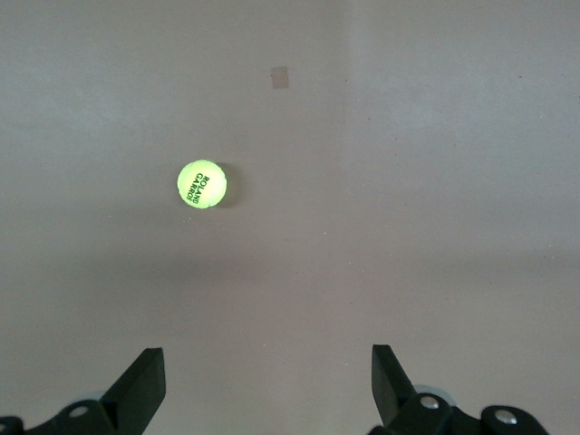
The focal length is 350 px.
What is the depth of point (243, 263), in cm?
56.4
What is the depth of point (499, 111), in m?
0.51
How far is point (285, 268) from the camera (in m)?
0.56
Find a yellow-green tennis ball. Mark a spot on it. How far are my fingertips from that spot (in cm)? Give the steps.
Where the fingertips would meet: pixel (270, 354), depth ≈ 16.4 cm
Yellow-green tennis ball: pixel (202, 185), depth ≈ 47.9 cm
Ahead = object depth - fingertip depth = 47.9 - 16.4 = 31.5 cm
Right of the fingertips ≈ -11.3 cm
Down from the fingertips ≈ -11.1 cm
Distance = √(ahead² + right² + down²) = √(31.5² + (-11.3)² + (-11.1)²) = 35.3 cm
